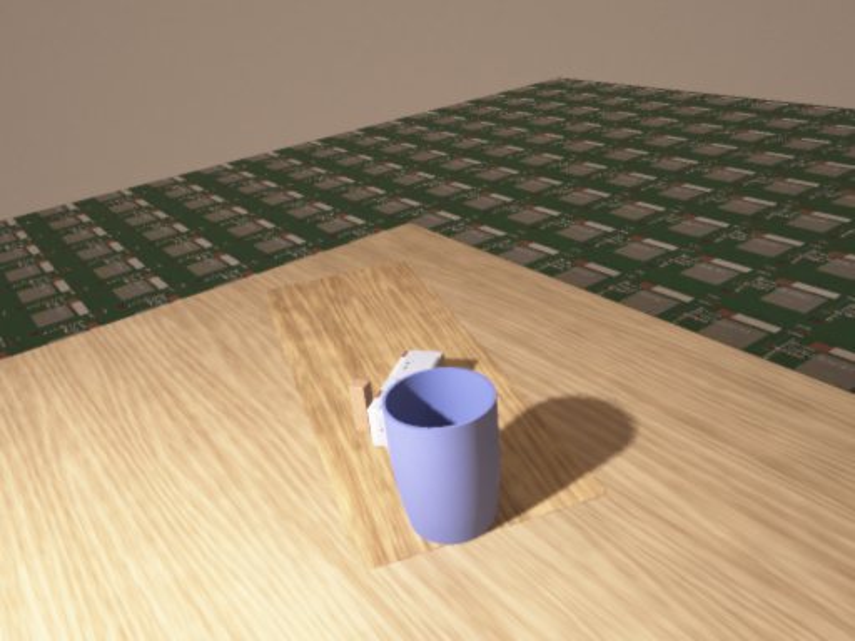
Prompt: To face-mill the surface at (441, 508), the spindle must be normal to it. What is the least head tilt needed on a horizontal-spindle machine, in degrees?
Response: 5

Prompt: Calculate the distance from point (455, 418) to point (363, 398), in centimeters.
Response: 13.4

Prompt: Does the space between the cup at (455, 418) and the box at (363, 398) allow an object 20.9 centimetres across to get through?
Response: no

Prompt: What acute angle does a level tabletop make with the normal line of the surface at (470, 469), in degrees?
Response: 2

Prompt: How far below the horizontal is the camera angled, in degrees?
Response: 26

